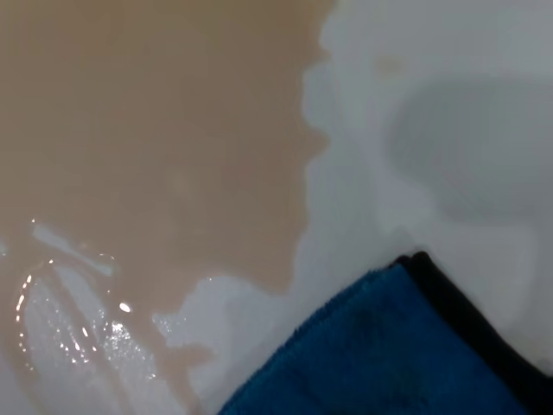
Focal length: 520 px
Q1. What is the distance between the camera and the stains at (156, 130) (m)? Just the number.
A1. 0.182

Q2. What's the distance between the point at (304, 35) and the stains at (156, 130) (m)? Just the number.
A2. 0.060

Q3. Roughly how far is the point at (455, 233) from the point at (378, 64) in the actual scene (m)? Just the number.
A3. 0.063

Q4. Tell me the distance between the camera and the point at (180, 188). I need it in m. Just the number.
A4. 0.182

Q5. what is distance between the point at (180, 188) and the point at (527, 259)
I need it in m. Just the number.
A5. 0.121

